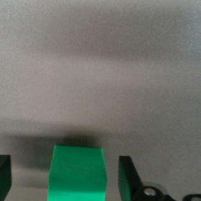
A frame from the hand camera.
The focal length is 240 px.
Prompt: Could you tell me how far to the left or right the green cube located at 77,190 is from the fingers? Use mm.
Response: right 9 millimetres

